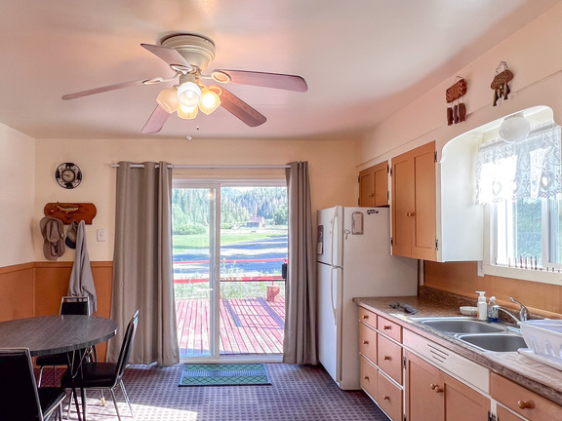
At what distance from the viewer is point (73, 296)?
13.2 ft

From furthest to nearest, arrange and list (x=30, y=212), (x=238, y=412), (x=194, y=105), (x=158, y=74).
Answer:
(x=30, y=212), (x=238, y=412), (x=158, y=74), (x=194, y=105)

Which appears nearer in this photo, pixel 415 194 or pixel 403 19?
pixel 403 19

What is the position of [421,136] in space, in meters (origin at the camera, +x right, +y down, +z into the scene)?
(1.05, -0.56, 3.45)

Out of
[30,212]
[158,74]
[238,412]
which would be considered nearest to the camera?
[158,74]

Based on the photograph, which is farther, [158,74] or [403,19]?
[158,74]

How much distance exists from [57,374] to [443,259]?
12.5 feet

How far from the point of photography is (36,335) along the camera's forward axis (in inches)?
102

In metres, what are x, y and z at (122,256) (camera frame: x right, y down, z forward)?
(-1.73, 0.50, 4.34)

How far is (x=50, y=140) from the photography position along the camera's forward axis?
4.42 meters

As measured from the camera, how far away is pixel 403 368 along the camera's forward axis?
296 centimetres

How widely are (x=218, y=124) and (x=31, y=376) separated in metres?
2.66

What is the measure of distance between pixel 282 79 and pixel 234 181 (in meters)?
2.74

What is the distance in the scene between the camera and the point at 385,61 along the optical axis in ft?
8.84

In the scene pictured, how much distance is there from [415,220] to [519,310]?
1023 mm

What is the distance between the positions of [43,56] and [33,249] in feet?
8.95

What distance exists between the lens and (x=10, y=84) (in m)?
2.74

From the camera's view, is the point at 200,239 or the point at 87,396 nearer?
the point at 87,396

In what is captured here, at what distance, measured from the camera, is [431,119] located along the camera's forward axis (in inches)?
129

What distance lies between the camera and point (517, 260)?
114 inches

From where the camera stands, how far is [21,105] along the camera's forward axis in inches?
127

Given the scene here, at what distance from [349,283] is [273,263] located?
1.14m

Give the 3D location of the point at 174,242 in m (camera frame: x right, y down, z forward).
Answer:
(-1.23, 0.37, 4.64)
